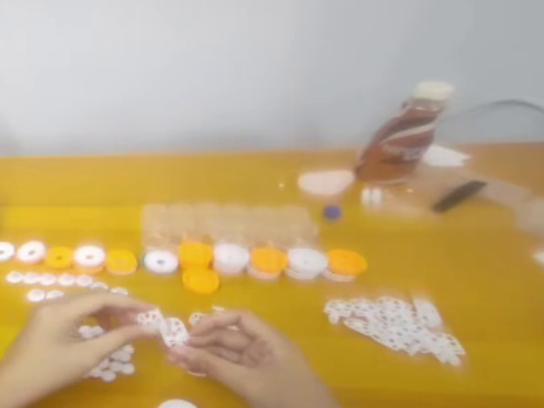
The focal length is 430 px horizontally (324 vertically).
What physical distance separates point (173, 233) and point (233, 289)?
10.1cm

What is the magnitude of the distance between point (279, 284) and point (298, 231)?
0.306 feet

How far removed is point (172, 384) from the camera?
37.3cm

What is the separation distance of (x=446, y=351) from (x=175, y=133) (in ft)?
2.914

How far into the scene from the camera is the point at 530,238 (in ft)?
2.093

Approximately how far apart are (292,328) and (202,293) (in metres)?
0.081

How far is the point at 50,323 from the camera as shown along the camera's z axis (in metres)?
0.268

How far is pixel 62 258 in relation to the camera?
1.448 feet

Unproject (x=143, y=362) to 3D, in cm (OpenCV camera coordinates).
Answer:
(-9.9, 18.0, 37.5)

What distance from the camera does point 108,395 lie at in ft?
1.125

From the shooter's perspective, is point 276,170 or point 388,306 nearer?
point 388,306

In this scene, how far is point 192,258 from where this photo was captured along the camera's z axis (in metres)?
0.482

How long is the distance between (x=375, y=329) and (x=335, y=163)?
1.120ft

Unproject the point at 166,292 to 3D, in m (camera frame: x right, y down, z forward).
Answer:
(-0.095, 0.118, 0.446)

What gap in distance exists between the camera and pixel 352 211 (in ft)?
2.028

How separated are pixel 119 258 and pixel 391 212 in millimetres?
327

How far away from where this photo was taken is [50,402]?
1.062ft

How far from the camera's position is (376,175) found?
695 millimetres

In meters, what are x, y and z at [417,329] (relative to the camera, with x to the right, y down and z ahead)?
(0.108, 0.141, 0.487)
